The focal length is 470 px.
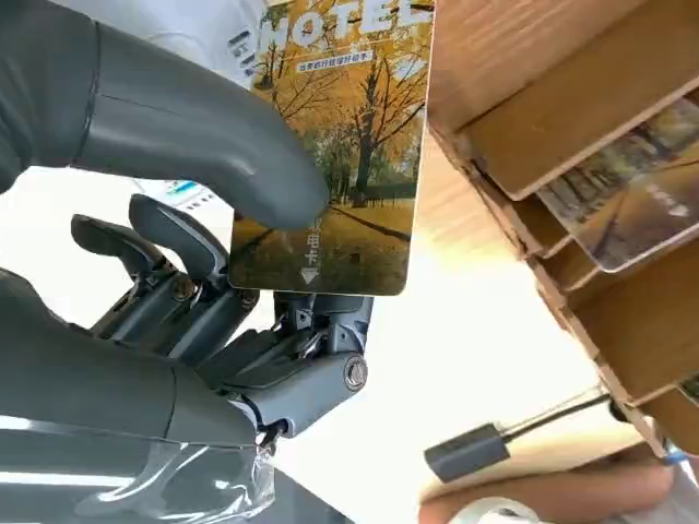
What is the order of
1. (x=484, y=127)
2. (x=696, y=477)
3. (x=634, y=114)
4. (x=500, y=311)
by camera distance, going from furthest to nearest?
(x=696, y=477) > (x=500, y=311) > (x=484, y=127) > (x=634, y=114)

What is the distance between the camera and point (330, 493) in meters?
0.467

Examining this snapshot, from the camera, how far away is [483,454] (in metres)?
0.437

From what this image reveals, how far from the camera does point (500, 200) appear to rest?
171mm

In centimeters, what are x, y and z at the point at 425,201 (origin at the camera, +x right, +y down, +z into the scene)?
(4.1, -3.3, 26.2)

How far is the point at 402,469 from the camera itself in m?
0.462

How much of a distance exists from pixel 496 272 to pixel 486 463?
23.1 centimetres

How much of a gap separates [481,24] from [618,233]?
9.5 centimetres

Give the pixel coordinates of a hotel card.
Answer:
(342, 164)

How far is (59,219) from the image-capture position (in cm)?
22.6

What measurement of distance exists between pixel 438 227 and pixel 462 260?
0.033 m

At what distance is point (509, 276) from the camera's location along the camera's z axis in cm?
31.4

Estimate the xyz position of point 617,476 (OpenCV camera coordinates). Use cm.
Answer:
(29.4, 23.6, 52.9)

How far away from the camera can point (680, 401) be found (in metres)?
0.205

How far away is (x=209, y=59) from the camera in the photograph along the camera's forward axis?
0.619 ft

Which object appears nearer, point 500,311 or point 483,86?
point 483,86

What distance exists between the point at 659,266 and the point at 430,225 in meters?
0.111

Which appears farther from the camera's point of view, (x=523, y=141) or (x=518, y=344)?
(x=518, y=344)
